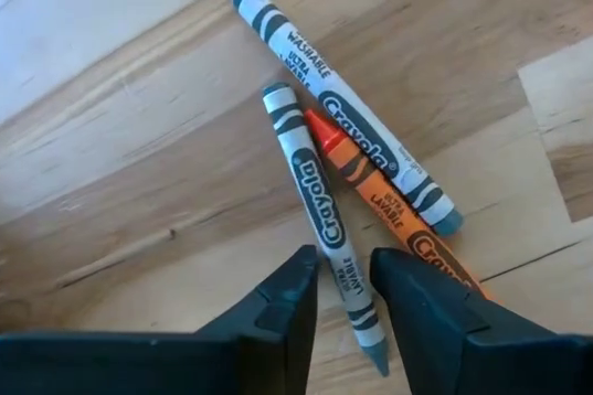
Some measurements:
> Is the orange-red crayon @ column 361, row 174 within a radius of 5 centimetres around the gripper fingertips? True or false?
true
